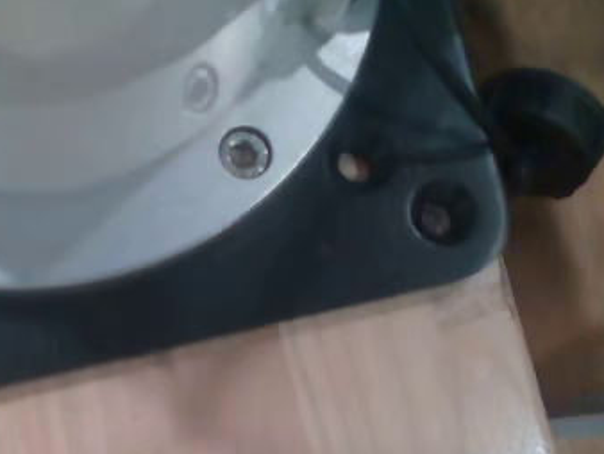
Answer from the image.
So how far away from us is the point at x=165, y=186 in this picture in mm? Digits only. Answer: 173
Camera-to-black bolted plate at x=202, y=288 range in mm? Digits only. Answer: 183
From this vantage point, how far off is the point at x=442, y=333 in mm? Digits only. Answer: 195
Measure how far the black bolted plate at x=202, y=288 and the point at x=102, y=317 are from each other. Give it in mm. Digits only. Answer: 18
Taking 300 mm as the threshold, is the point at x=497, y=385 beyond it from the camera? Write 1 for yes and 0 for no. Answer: 0
